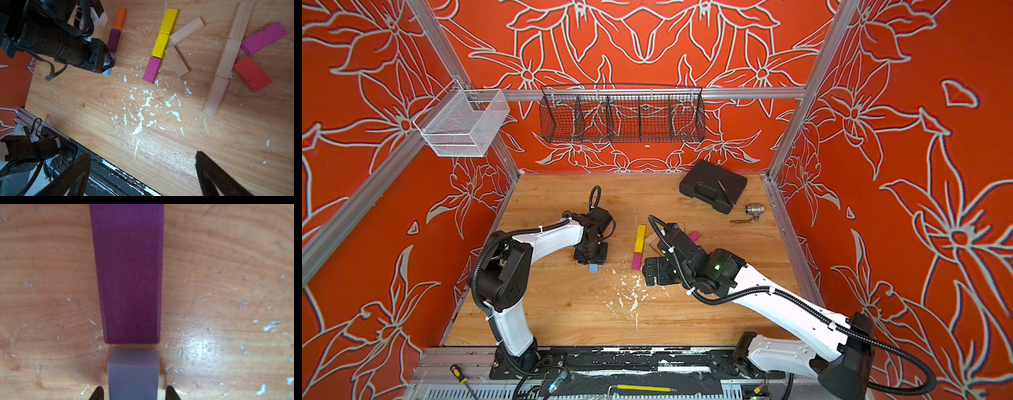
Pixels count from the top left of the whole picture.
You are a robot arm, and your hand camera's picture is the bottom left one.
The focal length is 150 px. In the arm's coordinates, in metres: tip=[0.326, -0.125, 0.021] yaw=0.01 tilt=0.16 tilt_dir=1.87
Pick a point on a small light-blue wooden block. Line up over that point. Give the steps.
Small light-blue wooden block: pixel (132, 377)
Spot straight below the gripper: (134, 393)
Offset right in the image: about 0.000 m
Offset up in the image: about 0.021 m
Image right, in the arm's axes = (cos(yaw), sin(yaw)) = (cos(0.01), sin(0.01)) = (1.000, 0.010)
Image up, in the arm's axes = (-sin(yaw), cos(yaw)) = (-0.010, 1.000)
Move = offset right * image right + offset up * image up = 0.000 * (1.000, 0.010) + 0.021 * (-0.010, 1.000) = (0.000, 0.021) m
New position = tip + move = (0.326, -0.125) + (0.000, 0.021) = (0.326, -0.104) m
Distance to move = sqrt(0.000^2 + 0.021^2) = 0.021 m
Lined up to begin with (within 0.02 m)? 0.021 >= 0.02, so no
